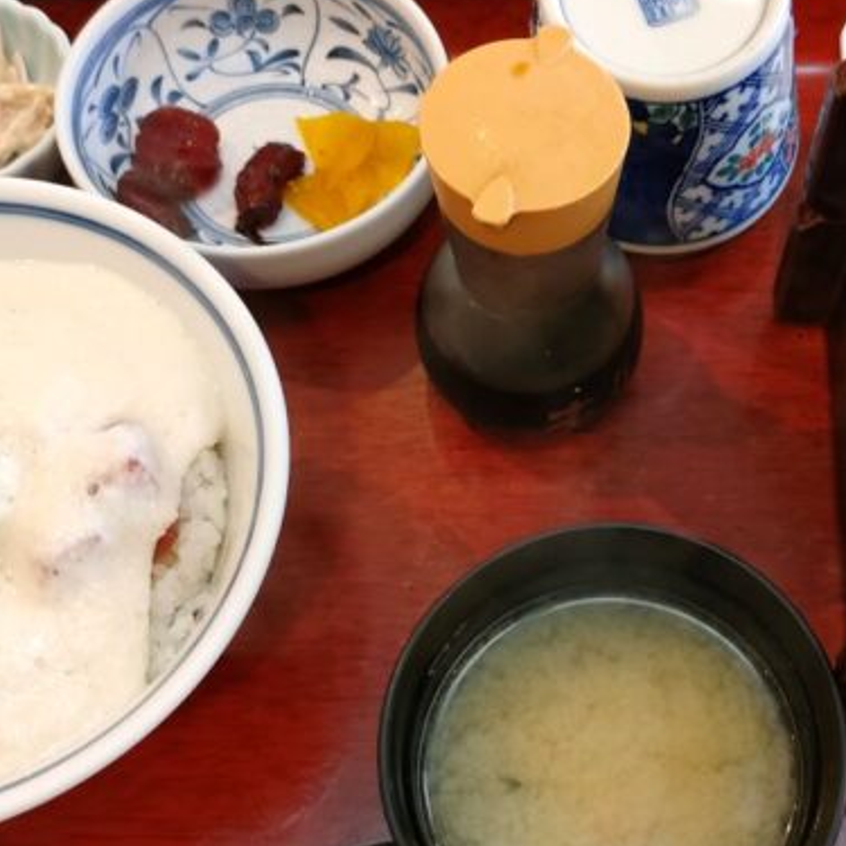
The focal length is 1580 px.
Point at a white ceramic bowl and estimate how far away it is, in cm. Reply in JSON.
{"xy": [253, 89], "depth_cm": 46.3}
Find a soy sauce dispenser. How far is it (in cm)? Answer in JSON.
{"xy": [526, 235], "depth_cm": 34.2}
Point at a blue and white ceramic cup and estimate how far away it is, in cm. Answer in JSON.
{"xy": [682, 55], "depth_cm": 40.5}
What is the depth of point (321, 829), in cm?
38.5
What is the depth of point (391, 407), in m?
0.43
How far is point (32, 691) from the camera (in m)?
0.34
